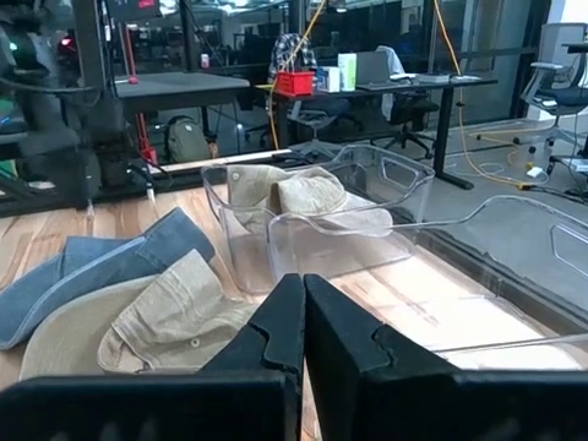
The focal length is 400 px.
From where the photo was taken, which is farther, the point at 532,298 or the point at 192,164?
the point at 192,164

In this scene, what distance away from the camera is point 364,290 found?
17.23 inches

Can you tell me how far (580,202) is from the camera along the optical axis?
2.724m

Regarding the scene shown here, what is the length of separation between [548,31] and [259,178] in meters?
4.348

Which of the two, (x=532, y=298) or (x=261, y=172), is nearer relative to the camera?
(x=532, y=298)

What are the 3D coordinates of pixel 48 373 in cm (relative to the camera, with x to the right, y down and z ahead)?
(-19.4, 12.1, 29.9)

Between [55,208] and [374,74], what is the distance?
2.420 m

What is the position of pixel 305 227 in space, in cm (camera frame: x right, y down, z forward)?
(1.1, 0.6, 38.7)

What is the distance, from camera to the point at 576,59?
3570 millimetres

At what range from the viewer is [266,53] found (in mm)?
3848

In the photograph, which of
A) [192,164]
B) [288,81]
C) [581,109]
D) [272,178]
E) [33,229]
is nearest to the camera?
[272,178]

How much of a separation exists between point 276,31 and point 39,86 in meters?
3.760

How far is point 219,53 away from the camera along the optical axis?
3.732m

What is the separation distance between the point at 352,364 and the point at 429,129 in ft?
13.677

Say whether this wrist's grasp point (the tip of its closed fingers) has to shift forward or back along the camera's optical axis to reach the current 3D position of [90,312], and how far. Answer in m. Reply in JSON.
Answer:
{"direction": "forward", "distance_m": 0.225}

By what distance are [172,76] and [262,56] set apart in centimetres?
261.5

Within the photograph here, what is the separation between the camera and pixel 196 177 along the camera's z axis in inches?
30.52

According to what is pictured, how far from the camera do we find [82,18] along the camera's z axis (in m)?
0.573

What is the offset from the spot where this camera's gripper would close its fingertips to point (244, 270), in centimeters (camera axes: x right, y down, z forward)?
(-6.3, 4.0, 35.7)

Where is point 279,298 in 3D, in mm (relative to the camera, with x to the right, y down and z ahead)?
(-3, 17, 87)

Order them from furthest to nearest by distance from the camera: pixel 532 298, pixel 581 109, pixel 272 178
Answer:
pixel 581 109
pixel 272 178
pixel 532 298

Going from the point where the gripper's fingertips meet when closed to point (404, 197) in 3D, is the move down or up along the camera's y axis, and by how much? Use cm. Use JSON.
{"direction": "up", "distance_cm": 4.6}

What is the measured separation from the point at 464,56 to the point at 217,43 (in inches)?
112.10

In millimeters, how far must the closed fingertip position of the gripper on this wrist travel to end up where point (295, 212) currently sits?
273

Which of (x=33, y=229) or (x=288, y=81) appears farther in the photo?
(x=288, y=81)

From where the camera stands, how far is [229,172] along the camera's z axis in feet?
1.672

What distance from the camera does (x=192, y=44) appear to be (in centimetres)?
167.8
